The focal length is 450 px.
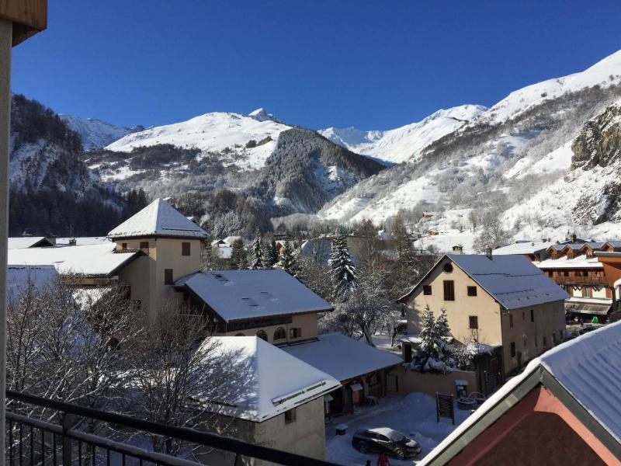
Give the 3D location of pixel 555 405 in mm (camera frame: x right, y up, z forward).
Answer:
(1611, -1136, 2977)

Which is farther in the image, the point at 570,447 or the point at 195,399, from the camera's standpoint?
the point at 195,399

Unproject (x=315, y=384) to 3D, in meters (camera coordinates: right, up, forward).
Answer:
(0.21, -6.24, 18.61)

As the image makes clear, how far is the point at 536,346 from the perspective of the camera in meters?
37.8

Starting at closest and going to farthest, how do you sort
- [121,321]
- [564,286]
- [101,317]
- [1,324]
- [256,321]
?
[1,324]
[121,321]
[101,317]
[256,321]
[564,286]

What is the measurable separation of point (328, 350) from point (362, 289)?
47.5 ft

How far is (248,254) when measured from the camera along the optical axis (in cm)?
7569

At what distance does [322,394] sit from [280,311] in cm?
1081

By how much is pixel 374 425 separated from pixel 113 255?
62.9ft

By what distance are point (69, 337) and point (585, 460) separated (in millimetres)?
17456

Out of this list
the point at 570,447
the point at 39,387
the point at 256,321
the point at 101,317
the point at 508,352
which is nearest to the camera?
the point at 570,447

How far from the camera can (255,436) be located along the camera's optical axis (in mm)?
16109

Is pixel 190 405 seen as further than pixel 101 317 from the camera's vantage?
No

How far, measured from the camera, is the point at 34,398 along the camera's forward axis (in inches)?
153

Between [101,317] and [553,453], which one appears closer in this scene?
[553,453]

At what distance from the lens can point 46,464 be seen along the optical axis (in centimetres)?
1281

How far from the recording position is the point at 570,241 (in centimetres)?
7444

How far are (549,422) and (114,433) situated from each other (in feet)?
44.5

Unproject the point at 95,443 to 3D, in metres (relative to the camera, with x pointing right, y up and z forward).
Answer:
(-1.69, -1.65, 3.56)

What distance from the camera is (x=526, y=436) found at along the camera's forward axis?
348 cm

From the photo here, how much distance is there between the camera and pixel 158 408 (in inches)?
598

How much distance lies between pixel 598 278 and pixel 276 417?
5437 centimetres

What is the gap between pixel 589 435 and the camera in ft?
9.38
